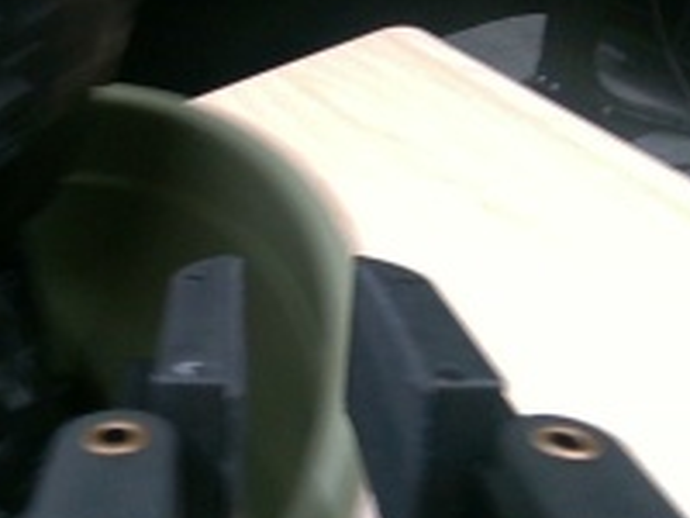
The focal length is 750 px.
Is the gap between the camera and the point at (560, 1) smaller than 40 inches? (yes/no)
No
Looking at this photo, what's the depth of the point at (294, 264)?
I'd say 19.1 centimeters.
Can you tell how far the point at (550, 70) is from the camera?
Looks like 165.8 centimeters.
